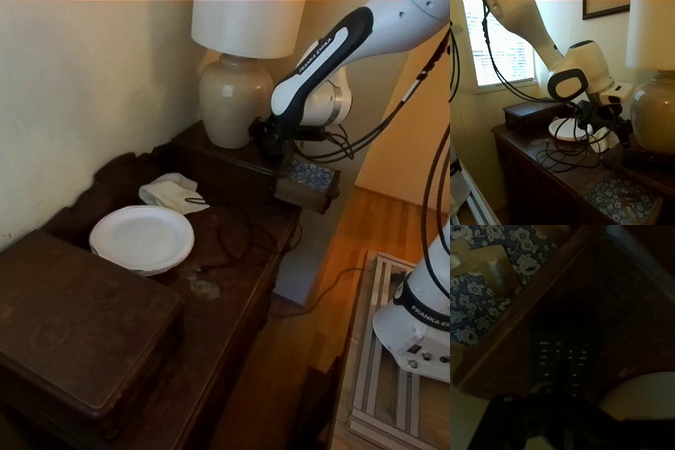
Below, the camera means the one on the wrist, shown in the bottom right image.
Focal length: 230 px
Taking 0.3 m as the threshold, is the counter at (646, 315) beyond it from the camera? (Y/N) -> N
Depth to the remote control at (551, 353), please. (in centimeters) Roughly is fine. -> 18 cm
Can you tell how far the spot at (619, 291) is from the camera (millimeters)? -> 174 mm
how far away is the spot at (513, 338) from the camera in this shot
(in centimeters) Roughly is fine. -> 21 cm
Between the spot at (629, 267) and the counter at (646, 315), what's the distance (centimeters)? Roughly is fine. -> 5 cm
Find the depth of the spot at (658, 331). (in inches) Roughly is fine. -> 8 in
